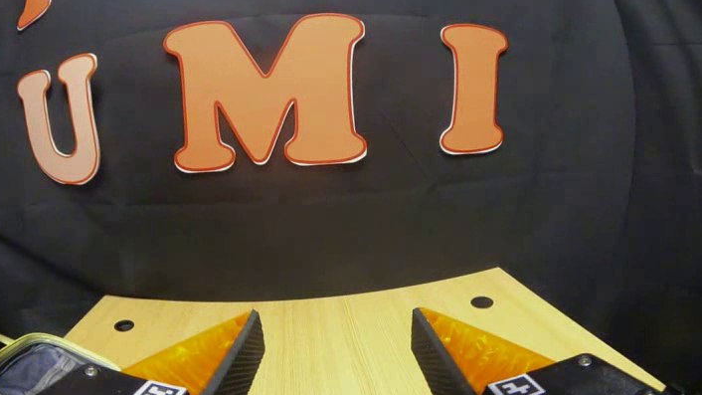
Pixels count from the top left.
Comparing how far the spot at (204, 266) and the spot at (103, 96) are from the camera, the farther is the spot at (204, 266).
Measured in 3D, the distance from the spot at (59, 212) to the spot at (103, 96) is 14 in.
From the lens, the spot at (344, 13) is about 19 in away.
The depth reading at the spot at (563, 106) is 25 in.
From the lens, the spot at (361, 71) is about 21 in away.
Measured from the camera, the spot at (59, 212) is 20 in away.
